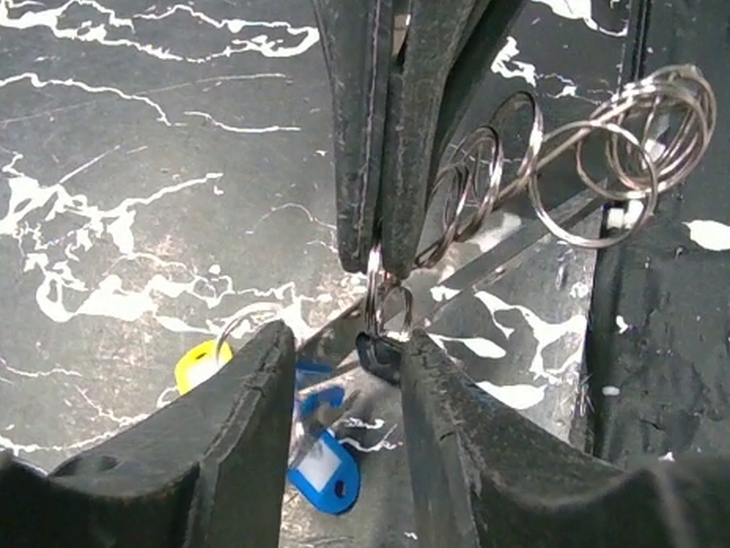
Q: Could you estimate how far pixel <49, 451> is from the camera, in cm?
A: Looks like 25.3 cm.
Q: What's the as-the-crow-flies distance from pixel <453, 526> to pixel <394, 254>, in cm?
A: About 6.6 cm, straight-line.
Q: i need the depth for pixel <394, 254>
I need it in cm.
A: About 12.6 cm from the camera.
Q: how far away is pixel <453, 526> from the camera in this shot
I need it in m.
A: Looks like 0.067 m.
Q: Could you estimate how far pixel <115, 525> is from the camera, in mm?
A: Looks like 44 mm.
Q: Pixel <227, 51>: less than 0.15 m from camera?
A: No.
